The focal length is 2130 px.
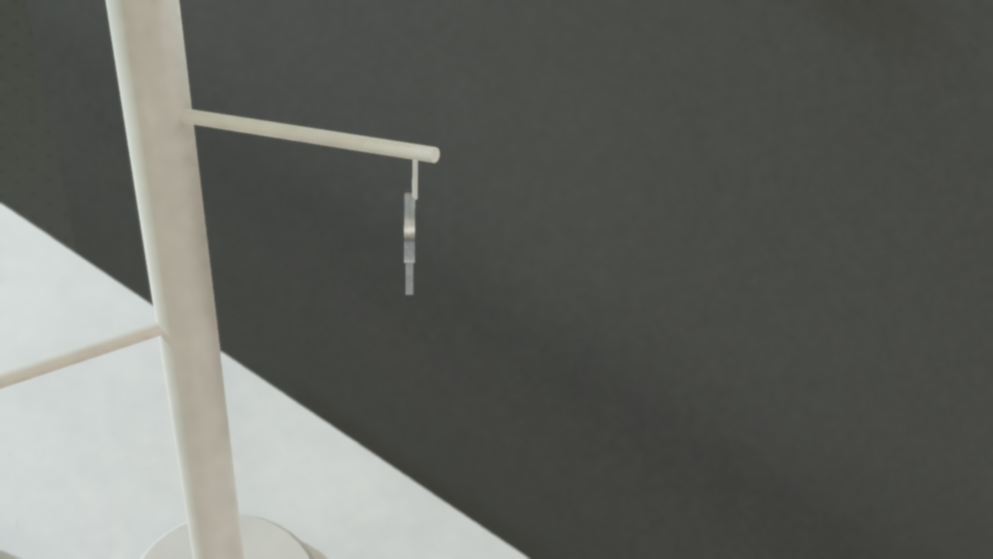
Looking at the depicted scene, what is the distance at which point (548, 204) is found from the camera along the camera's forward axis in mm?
1139

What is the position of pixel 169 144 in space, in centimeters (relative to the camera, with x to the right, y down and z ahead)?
(-12.4, -5.1, 81.1)

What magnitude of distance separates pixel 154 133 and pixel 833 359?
410 mm

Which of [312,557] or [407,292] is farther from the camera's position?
[312,557]

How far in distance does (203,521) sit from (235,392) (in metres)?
0.187

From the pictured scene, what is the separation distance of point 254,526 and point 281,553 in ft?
0.073

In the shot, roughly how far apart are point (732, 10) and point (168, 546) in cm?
42.4

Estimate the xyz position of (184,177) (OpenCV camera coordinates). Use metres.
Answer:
(-0.122, -0.040, 0.830)

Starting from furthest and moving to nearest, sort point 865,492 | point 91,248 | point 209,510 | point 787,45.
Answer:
point 91,248 > point 865,492 > point 209,510 > point 787,45

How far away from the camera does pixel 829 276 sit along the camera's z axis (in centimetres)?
102.8

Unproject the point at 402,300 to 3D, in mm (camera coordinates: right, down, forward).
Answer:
(-58, 13, 1308)

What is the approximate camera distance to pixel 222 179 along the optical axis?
1.353m

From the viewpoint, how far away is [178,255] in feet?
2.836

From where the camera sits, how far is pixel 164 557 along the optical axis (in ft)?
3.699

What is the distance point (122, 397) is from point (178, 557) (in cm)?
12.0

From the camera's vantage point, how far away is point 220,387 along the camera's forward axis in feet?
3.130

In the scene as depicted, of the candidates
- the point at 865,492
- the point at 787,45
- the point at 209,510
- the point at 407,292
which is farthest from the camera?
the point at 865,492

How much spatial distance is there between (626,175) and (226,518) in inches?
10.34

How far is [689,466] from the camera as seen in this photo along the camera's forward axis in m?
1.223

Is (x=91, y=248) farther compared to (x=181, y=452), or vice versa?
(x=91, y=248)

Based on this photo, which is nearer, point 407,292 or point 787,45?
point 407,292

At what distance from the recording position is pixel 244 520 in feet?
3.749

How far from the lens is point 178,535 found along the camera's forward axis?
113.6 cm
